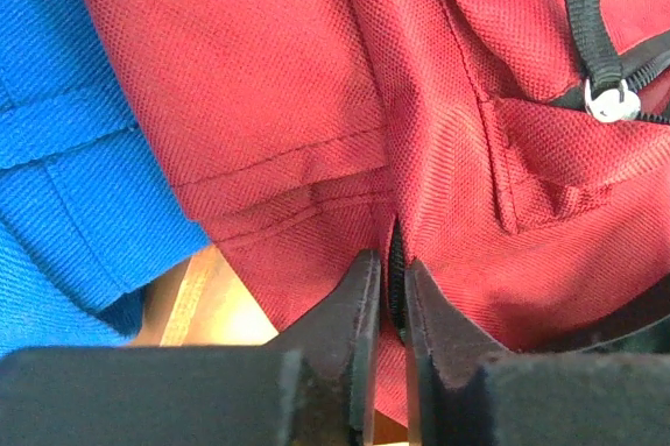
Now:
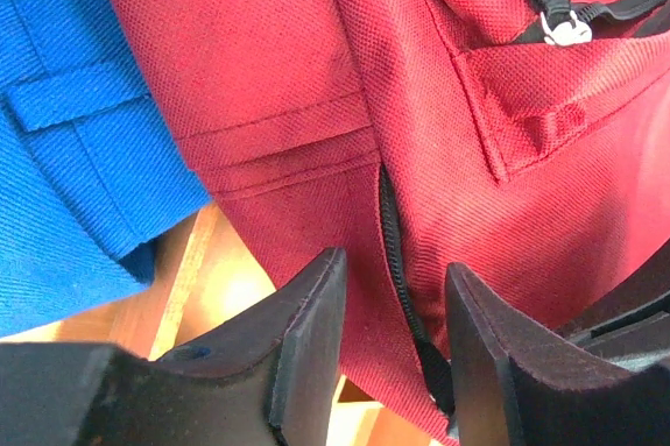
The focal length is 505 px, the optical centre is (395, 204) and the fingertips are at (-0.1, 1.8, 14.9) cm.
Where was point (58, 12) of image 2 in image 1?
[26, 27]
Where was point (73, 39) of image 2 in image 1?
[44, 60]
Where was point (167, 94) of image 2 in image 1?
[163, 133]
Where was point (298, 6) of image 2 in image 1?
[319, 35]
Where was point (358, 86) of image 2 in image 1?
[377, 123]
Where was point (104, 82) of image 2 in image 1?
[81, 112]
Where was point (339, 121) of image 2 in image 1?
[357, 158]
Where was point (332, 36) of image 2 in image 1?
[355, 67]
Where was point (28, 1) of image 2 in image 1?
out of view
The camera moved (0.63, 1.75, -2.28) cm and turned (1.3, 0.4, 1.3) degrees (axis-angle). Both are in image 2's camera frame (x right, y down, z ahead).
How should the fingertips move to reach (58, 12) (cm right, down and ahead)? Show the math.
In image 1: (26, 27)
Lens distortion: small
With the camera's turn undone = (26, 27) rotated by (-1.3, -0.4, -1.3) degrees = (20, 47)
Parallax in x = 20 − 58 = -38 px
Pixels from centre = 20 − 395 = -375 px
Depth = (focal length × move right − pixels from centre × move ahead) / parallax = (505 × 0.63 − (-375) × (-2.28)) / (-38) = (318.15 − 855) / (-38) = -536.85 / (-38) = 14.1 cm
Right of the camera ≈ -9.6 cm
Down from the camera ≈ -5.5 cm
From the fingertips = (right, down, depth) − fingertips = (-9.6, -5.5, 14.1) − (-0.1, 1.8, 14.9) = (-9.5, -7.3, -0.8) cm
If I closed now, would that point be between the fingertips? no
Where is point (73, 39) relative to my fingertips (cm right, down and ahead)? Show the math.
In image 1: (44, 60)
Lens distortion: small
With the camera's turn undone = (44, 60) rotated by (-1.3, -0.4, -1.3) degrees = (38, 80)
Parallax in y = 80 − 39 = 41 px
Pixels from centre = 80 − 204 = -124 px
Depth = (focal length × move down − pixels from centre × move ahead) / parallax = (505 × 1.75 − (-124) × (-2.28)) / 41 = (883.75 − 282.72) / 41 = 601.03 / 41 = 14.7 cm
Right of the camera ≈ -9.5 cm
Down from the camera ≈ -4.9 cm
From the fingertips = (right, down, depth) − fingertips = (-9.5, -4.9, 14.7) − (-0.1, 1.8, 14.9) = (-9.4, -6.7, -0.2) cm
If I closed now, would that point be between the fingertips? no
